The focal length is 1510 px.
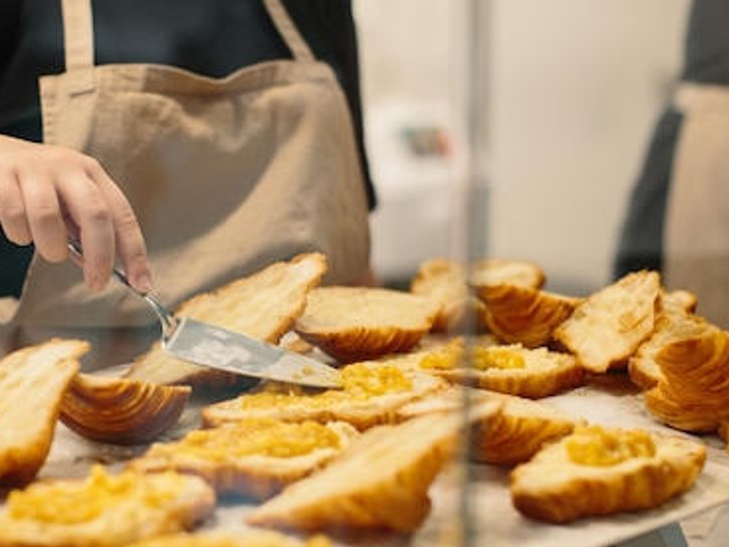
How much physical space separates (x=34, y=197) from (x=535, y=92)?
1.92 ft

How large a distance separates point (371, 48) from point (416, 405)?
342mm

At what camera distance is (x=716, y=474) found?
1042 millimetres

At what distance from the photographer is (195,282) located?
3.70 ft

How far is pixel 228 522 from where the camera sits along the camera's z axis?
2.78ft

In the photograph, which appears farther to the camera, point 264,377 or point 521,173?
point 521,173

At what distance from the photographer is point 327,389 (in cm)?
109

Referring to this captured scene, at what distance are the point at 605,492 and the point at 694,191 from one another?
1.46 meters

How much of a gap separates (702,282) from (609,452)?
46.4 inches

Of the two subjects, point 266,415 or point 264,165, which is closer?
point 266,415

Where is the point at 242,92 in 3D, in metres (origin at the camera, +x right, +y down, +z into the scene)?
(-0.12, -0.17, 1.43)

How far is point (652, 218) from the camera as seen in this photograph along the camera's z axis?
7.30ft

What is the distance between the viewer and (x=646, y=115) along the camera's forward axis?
216 centimetres

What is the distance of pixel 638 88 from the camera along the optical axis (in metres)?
2.11

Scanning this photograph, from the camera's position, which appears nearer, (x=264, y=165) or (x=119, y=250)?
(x=119, y=250)

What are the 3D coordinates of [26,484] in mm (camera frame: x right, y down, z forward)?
(-214, 133, 940)

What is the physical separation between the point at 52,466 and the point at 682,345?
476mm

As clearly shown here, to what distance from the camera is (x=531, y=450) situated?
101 centimetres

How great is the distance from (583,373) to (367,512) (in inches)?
15.8

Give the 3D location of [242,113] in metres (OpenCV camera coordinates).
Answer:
(-0.11, -0.15, 1.41)

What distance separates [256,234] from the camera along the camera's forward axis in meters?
1.29
